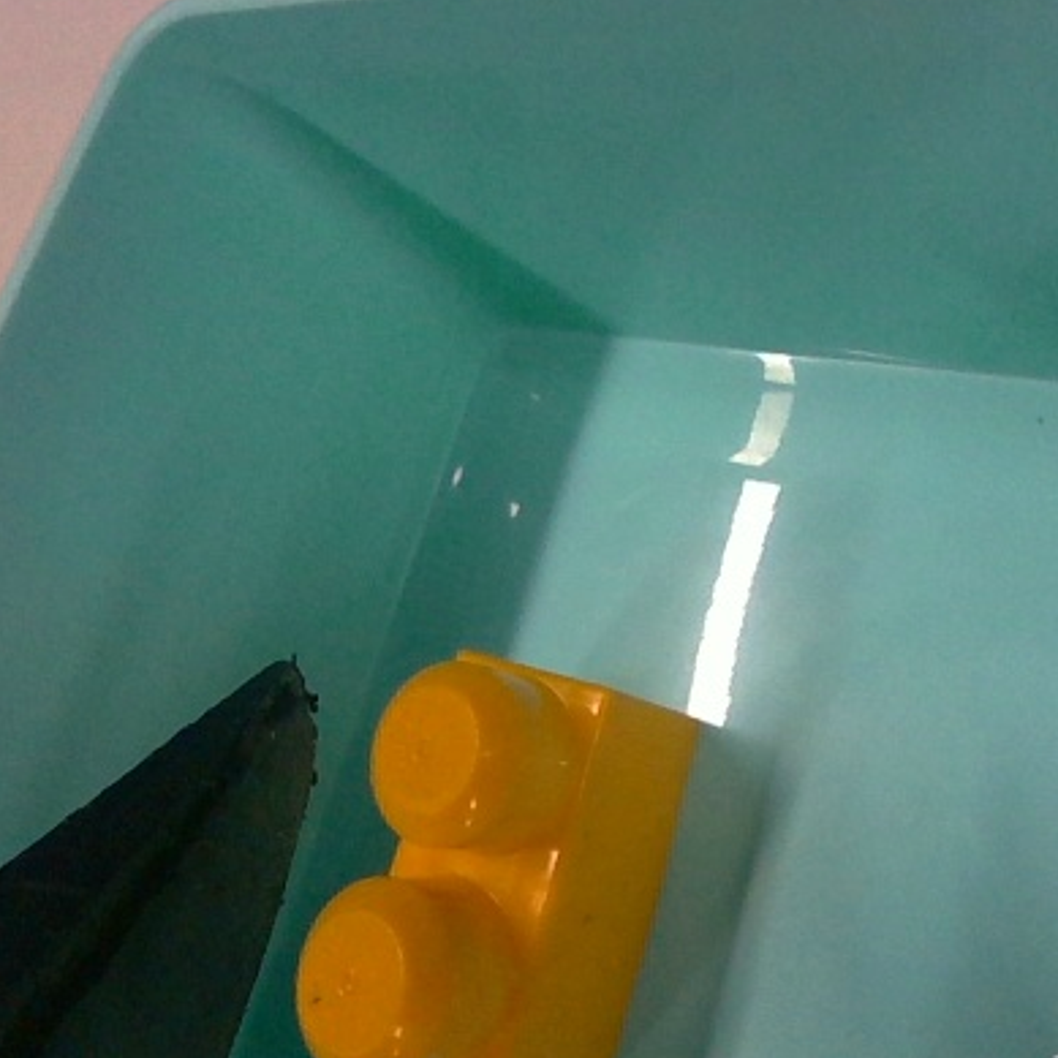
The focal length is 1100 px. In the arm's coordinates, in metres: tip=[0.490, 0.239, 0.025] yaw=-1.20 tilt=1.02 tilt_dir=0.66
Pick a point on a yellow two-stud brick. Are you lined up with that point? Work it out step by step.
Yellow two-stud brick: at (504, 868)
Going straight down, the gripper lands at: (955, 827)
Error right in the image ≈ -0.059 m
Error up in the image ≈ -0.008 m
Image right, in the arm's axes = (cos(yaw), sin(yaw)) = (cos(-1.20), sin(-1.20)) = (0.362, -0.932)
Image up, in the arm's axes = (-sin(yaw), cos(yaw)) = (0.932, 0.362)
Move = error right × image right + error up × image up = -0.059 × (0.362, -0.932) + (-0.008) × (0.932, 0.362) = (-0.029, 0.052) m
Target = tip + move = (0.490, 0.239) + (-0.029, 0.052) = (0.461, 0.291) m
Distance to move = √((-0.029)² + 0.052²) = 0.060 m
Lined up (within 0.02 m)? 0.060 ≥ 0.02, so no
